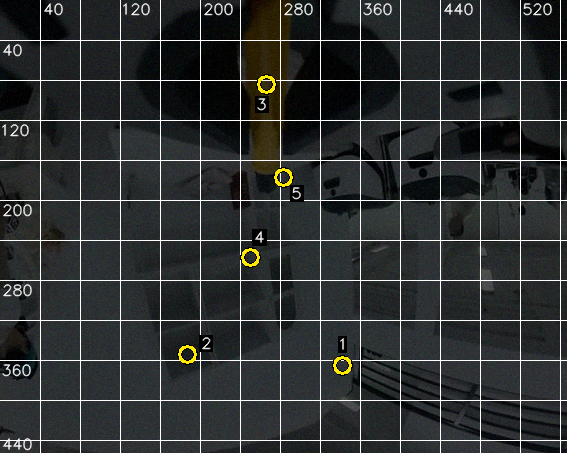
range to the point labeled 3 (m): 0.10
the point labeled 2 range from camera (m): 0.98
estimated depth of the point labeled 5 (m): 1.37
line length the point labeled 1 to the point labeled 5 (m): 2.45
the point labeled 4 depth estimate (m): 1.26
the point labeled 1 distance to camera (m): 2.13
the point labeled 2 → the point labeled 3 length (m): 1.40
